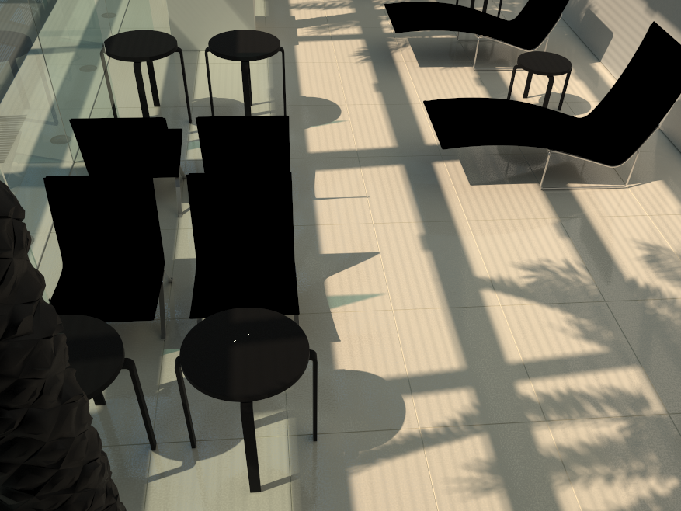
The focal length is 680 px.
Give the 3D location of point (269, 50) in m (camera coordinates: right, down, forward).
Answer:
(-0.67, -1.88, 6.81)

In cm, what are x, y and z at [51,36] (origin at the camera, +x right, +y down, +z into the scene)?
(-235, -175, 595)

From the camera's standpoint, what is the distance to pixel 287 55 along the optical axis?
28.8 ft

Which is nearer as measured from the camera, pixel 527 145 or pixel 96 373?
pixel 96 373

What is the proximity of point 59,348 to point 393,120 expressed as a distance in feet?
21.6

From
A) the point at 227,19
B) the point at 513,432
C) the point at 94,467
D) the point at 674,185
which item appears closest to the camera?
the point at 94,467

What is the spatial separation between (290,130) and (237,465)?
13.8 feet

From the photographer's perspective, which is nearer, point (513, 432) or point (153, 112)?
point (513, 432)

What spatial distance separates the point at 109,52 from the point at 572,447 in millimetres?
5318

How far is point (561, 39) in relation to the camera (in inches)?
374

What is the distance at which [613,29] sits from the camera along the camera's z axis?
8.80m

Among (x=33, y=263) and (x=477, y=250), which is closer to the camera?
(x=33, y=263)

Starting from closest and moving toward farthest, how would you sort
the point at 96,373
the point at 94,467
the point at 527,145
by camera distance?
the point at 94,467
the point at 96,373
the point at 527,145

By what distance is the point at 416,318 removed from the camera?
496 centimetres

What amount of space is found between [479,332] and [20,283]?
13.4ft

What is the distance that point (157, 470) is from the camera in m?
3.80

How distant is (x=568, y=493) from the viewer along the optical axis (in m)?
3.75

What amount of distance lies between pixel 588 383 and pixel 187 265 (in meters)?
3.11

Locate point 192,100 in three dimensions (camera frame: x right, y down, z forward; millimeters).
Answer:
(-1588, -1629, 7743)

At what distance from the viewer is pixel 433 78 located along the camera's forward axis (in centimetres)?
840

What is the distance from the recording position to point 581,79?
8499 millimetres

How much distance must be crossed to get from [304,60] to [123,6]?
2.18m

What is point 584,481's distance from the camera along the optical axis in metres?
3.82
